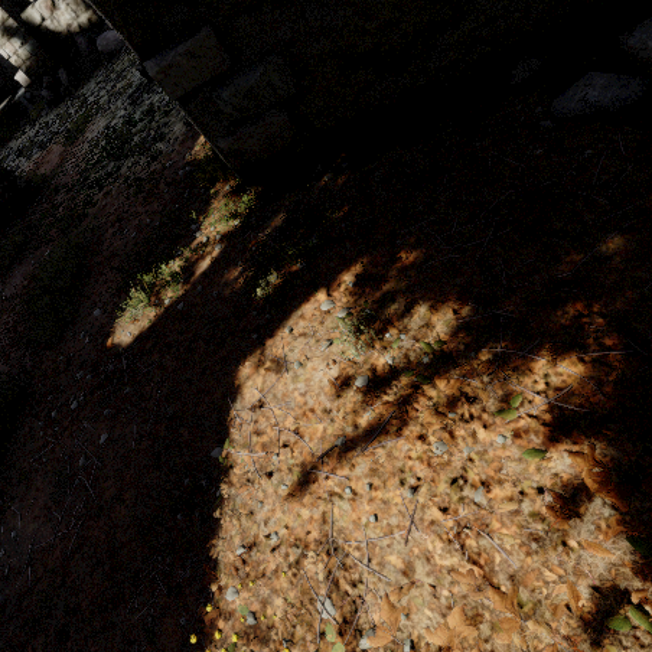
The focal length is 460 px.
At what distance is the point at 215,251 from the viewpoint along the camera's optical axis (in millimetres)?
4793

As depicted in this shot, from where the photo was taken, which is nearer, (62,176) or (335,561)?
(335,561)

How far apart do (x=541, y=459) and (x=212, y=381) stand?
8.11ft

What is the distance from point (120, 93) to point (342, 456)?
11.0m

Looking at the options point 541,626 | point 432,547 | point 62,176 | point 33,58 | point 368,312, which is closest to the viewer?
point 541,626

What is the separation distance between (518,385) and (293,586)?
165 cm

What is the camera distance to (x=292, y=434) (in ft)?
10.1

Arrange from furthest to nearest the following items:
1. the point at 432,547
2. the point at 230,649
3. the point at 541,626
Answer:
the point at 230,649 → the point at 432,547 → the point at 541,626

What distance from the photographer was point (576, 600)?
192cm

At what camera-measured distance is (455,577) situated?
2161 mm

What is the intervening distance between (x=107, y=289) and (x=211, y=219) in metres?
1.72

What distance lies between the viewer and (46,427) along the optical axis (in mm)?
4643

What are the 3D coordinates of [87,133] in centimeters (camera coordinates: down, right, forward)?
(-433, -538, 1017)

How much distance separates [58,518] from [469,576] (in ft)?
11.2

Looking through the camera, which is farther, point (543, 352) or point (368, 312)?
point (368, 312)

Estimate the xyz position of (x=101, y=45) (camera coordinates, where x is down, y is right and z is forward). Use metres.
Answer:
(-8.10, -6.50, 13.16)

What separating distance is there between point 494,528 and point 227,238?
3658 mm

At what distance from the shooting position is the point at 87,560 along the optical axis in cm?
339

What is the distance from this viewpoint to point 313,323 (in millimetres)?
3533

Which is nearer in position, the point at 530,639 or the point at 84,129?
the point at 530,639

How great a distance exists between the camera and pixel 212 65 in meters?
3.84

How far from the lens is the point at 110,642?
9.53ft

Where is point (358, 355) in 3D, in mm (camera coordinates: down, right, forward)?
(198, 209, 3102)
